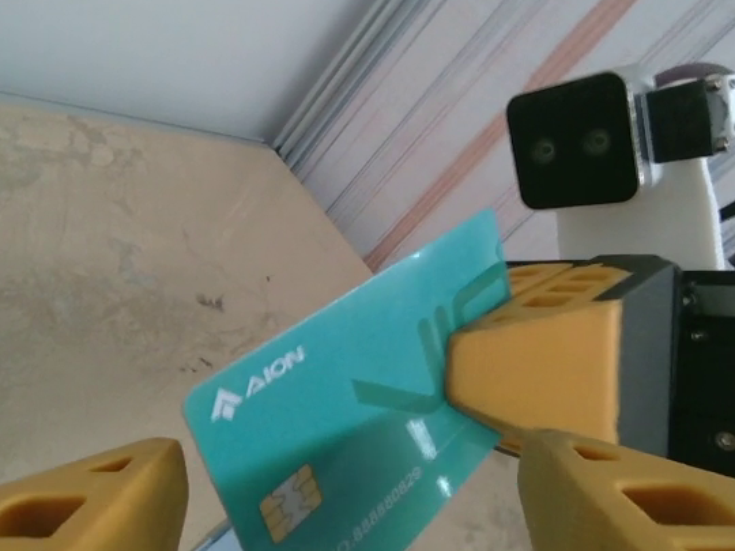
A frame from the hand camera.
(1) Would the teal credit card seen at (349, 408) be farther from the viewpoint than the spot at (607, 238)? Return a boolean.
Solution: False
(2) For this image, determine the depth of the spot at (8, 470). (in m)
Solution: 0.29 m.
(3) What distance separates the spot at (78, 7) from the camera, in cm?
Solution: 57 cm.
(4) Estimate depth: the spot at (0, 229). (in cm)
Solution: 40 cm.
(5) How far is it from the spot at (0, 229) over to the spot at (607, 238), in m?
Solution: 0.42 m.
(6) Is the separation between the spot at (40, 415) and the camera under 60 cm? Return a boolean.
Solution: True
